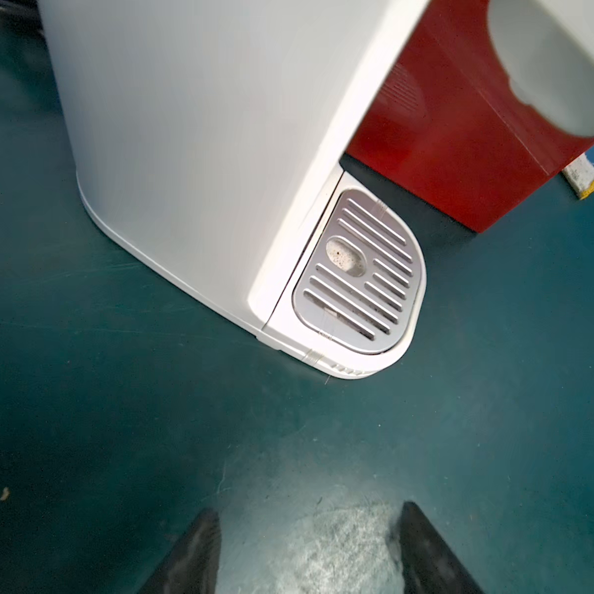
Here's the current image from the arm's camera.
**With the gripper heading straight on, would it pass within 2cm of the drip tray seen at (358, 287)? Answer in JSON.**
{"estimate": false}

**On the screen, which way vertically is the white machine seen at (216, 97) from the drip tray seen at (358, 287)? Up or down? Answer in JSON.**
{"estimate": "up"}

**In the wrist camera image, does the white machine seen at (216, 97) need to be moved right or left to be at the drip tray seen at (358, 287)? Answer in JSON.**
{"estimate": "right"}

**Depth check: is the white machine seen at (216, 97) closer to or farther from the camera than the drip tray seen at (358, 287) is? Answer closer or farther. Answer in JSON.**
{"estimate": "closer"}

